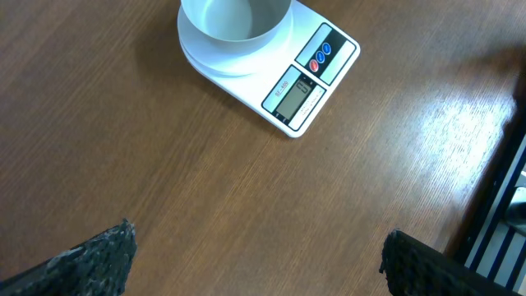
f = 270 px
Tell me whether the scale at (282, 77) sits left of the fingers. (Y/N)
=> N
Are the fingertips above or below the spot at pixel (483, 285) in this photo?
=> In the photo, the fingertips are above the spot at pixel (483, 285).
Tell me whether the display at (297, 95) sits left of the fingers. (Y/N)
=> N
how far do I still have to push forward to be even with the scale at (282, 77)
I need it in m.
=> The scale at (282, 77): 0.26 m.
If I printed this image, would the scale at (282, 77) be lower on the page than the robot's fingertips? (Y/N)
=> N.
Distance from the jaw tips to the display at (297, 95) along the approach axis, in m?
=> Close to 0.25 m.
